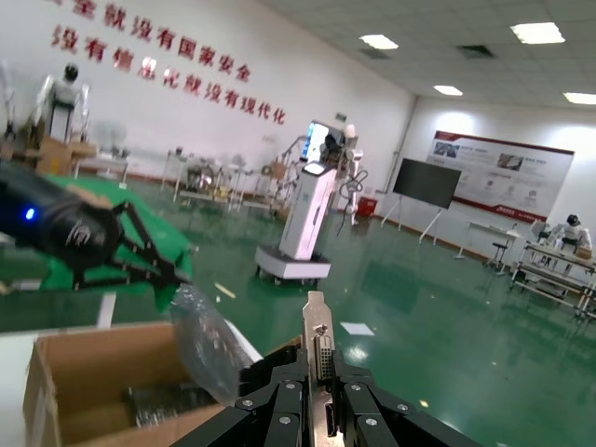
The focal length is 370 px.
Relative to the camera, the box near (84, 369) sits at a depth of 0.62 m.
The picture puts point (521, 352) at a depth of 3.52 m.
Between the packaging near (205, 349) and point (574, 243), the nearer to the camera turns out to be the packaging near (205, 349).
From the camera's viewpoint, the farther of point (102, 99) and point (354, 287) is point (102, 99).
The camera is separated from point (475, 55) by 5.84 m.
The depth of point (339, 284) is 3.99 m.
